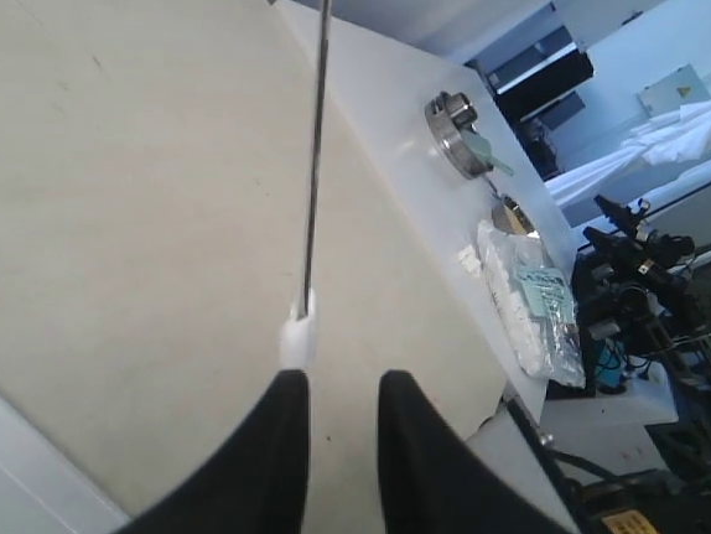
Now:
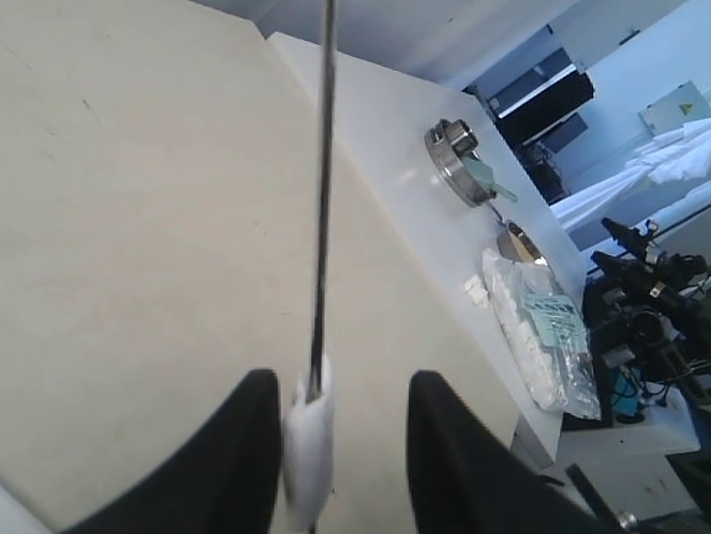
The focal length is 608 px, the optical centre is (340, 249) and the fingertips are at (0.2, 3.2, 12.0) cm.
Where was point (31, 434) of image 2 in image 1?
[51, 372]
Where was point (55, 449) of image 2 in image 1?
[73, 387]
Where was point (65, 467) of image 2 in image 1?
[82, 405]
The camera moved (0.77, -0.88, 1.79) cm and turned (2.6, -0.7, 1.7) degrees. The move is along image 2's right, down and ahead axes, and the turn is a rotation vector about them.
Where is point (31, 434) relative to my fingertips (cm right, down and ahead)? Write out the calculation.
Same point in image 1: (51, 372)
Lens distortion: small
Without the rotation = (51, 372) rotated by (-2.6, 0.7, -1.7) degrees = (61, 409)
Parallax in x = 61 − 31 = 30 px
Pixels from centre = 61 − 340 = -279 px
Depth = (focal length × move right − pixels from centre × move ahead) ÷ parallax = (608 × 0.77 − (-279) × 1.79) ÷ 30 = (468.16 − (-499.41)) ÷ 30 = 967.57 ÷ 30 = 32.3 cm
Right of the camera ≈ -16.3 cm
Down from the camera ≈ 9.7 cm
From the fingertips = (right, down, depth) − fingertips = (-16.3, 9.7, 32.3) − (0.2, 3.2, 12.0) = (-16.5, 6.5, 20.3) cm
Between the fingers? no
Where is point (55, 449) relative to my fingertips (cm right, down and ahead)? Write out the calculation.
Same point in image 1: (73, 387)
Lens distortion: small
Without the rotation = (73, 387) rotated by (-2.6, 0.7, -1.7) degrees = (83, 423)
Parallax in x = 83 − 55 = 28 px
Pixels from centre = 83 − 340 = -257 px
Depth = (focal length × move right − pixels from centre × move ahead) ÷ parallax = (608 × 0.77 − (-257) × 1.79) ÷ 28 = (468.16 − (-460.03)) ÷ 28 = 928.19 ÷ 28 = 33.1 cm
Right of the camera ≈ -15.3 cm
Down from the camera ≈ 10.7 cm
From the fingertips = (right, down, depth) − fingertips = (-15.3, 10.7, 33.1) − (0.2, 3.2, 12.0) = (-15.5, 7.5, 21.1) cm
Between the fingers? no
